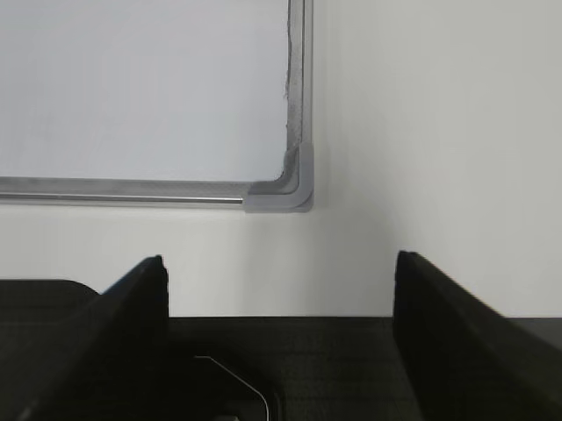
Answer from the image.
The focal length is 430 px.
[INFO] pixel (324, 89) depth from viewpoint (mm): 320
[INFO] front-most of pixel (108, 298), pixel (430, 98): pixel (108, 298)
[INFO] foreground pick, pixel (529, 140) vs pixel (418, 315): pixel (418, 315)
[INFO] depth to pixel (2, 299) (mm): 298
